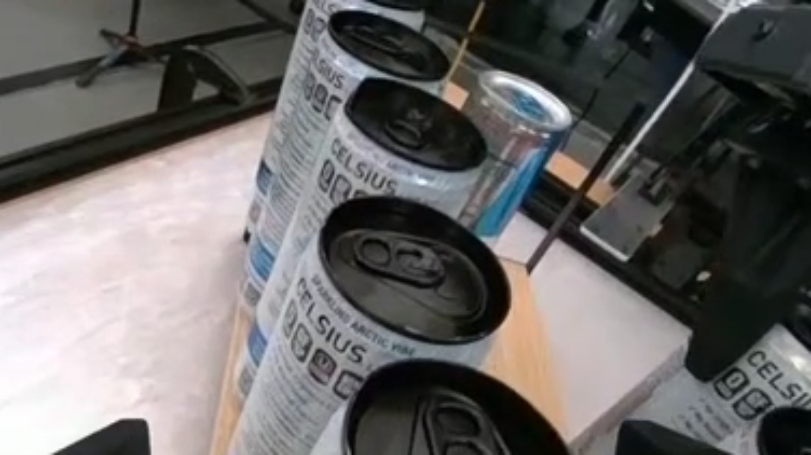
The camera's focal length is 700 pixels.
What distance along the pointing axis separates the jaws from the board seen at (516,363)?
1) 296mm
2) 418mm
3) 148mm
4) 209mm
=> 1
Does the TCP fall short of the black-topped can seen at (402,285) after 170mm along its heading?
1) No
2) Yes
=> 1
Gripper aimed at the black-topped can seen at (402,285), within 30mm?
1) Yes
2) No
=> 1
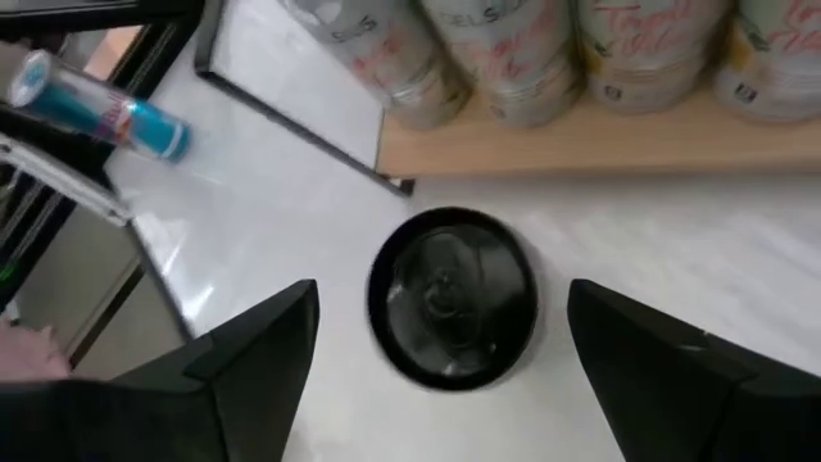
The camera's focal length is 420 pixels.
What distance along the pointing axis separates the jaws from the matt light-brown wood-grain shelf board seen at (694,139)?
1) 199mm
2) 112mm
3) 631mm
4) 354mm
=> 2
Does the TCP fall short of the blue canned beverage seen at (58,91) after 340mm along its heading?
1) No
2) Yes
=> 1
